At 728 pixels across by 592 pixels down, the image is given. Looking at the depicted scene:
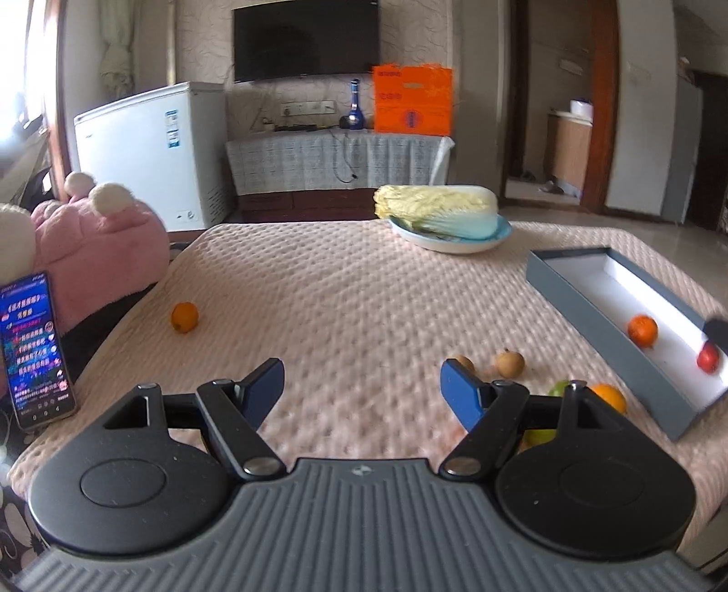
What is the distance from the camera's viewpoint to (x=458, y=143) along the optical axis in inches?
79.10

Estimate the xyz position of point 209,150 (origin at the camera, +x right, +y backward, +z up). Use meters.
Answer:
(-0.846, -1.632, 0.745)

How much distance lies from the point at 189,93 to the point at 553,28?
350.4 cm

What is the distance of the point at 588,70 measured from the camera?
2.543 meters

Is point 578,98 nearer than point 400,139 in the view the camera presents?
No

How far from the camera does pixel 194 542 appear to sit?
0.125 ft

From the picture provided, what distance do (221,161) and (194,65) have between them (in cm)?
78.3

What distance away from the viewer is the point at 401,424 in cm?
23.9

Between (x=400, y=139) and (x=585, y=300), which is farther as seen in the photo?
(x=400, y=139)

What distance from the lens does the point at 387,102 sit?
5.129 feet

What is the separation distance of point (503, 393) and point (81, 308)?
1.271ft

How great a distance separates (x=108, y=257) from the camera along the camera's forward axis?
1.013ft

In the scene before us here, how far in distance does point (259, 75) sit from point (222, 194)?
78.8 cm

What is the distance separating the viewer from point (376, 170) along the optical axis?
1736mm

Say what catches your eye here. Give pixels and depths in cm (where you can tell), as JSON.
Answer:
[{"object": "grey tray", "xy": [578, 301], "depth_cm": 31.8}, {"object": "lone orange", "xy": [184, 317], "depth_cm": 32.0}, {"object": "red fruit", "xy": [709, 358]}, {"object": "table", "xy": [346, 292], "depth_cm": 40.1}]

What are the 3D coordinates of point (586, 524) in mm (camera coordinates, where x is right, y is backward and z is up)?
(37, -36, -40)

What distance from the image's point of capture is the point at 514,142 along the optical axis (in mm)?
3059

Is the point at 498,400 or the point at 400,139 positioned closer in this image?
the point at 498,400
